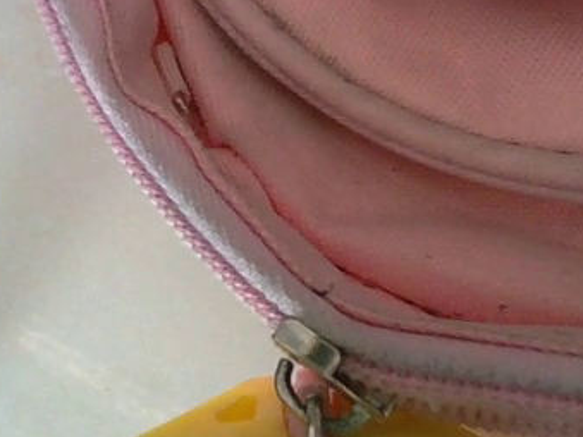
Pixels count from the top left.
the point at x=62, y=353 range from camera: 6.5 inches.
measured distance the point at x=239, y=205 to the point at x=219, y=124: 0.5 inches.
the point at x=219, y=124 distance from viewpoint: 3.7 inches.
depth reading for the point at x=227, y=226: 3.4 inches.
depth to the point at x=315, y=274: 3.4 inches.
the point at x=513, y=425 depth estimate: 3.1 inches.
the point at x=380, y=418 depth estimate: 3.2 inches.
